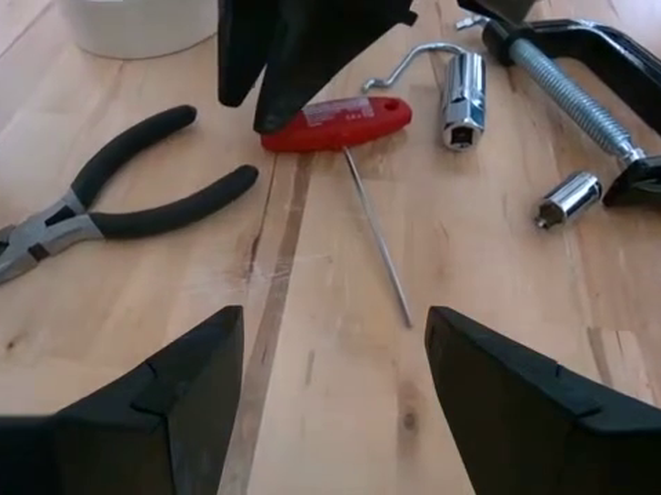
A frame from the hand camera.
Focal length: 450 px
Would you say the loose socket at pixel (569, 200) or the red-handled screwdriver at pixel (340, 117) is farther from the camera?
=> The red-handled screwdriver is further away.
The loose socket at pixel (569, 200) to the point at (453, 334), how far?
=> Roughly 5.1 inches in a straight line.
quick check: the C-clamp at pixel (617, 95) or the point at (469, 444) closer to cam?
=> The point at (469, 444).
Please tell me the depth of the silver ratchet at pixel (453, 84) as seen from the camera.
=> About 9.3 inches.
